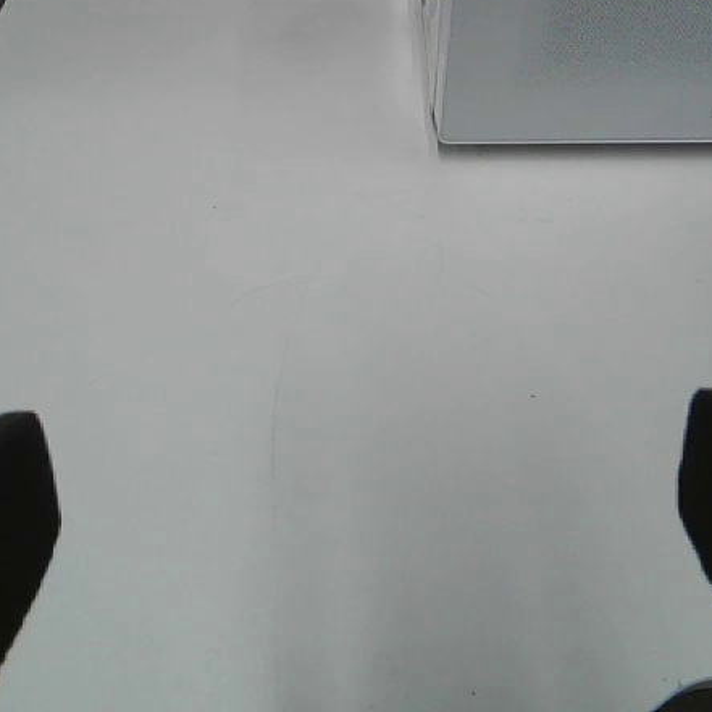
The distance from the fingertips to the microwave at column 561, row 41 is 41.2 cm.
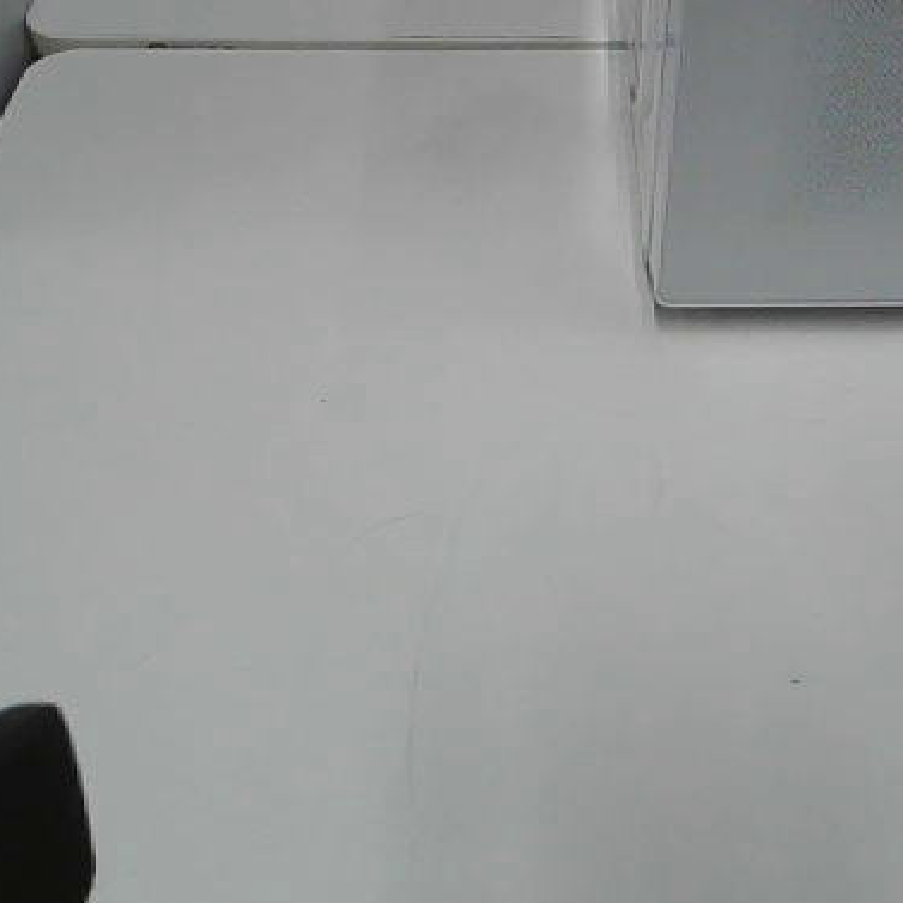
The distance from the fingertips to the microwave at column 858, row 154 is 41.3 cm.
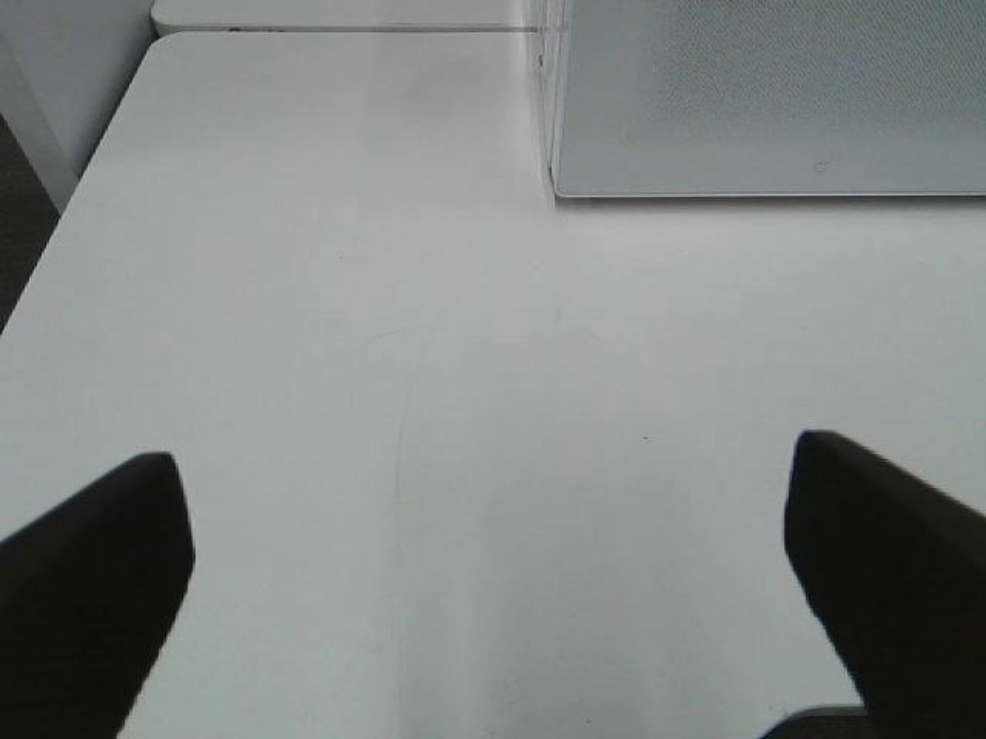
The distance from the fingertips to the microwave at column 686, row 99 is 41.5 cm.
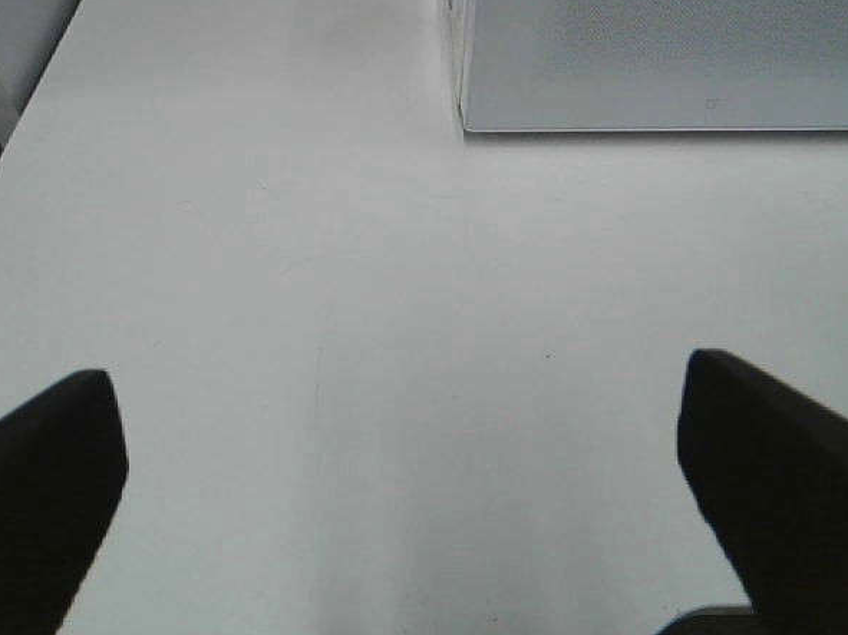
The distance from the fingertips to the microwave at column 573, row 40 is 41.2 cm.
